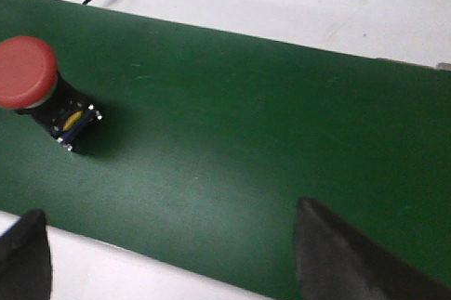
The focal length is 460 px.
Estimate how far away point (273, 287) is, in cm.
23.9
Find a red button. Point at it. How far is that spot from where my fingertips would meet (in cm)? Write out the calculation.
Where the fingertips would meet: at (178, 240), depth ≈ 11.7 cm
Red button: at (19, 70), depth ≈ 21.5 cm
Ahead = object depth − fingertip depth = 21.5 − 11.7 = 9.8 cm
Right of the fingertips ≈ -7.2 cm
Down from the fingertips ≈ -5.3 cm
Total distance = √(ahead² + right² + down²) = √(9.8² + (-7.2)² + (-5.3)²) = 13.3 cm
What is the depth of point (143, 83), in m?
0.292
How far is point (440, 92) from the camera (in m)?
0.262
